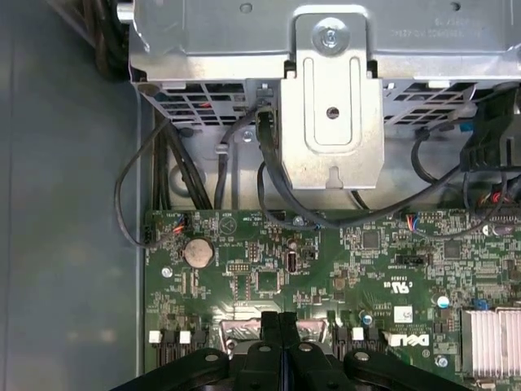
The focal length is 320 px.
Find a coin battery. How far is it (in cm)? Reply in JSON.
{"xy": [199, 252], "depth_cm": 22.5}
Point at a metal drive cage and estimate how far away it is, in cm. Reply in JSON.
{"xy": [330, 98], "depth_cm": 15.2}
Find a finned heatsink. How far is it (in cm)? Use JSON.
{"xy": [492, 343], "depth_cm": 21.7}
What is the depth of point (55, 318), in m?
0.133
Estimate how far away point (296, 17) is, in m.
0.154
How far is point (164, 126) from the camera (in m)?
0.234
